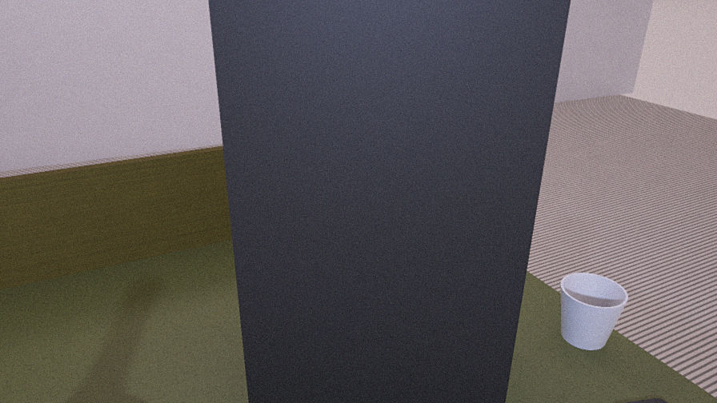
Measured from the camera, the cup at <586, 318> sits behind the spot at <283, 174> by 27 cm.
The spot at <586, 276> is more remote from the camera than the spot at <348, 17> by 39 cm.
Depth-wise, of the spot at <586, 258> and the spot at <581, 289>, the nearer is the spot at <581, 289>.
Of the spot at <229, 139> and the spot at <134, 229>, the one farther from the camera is the spot at <134, 229>.
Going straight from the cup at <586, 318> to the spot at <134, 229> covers 74 cm.
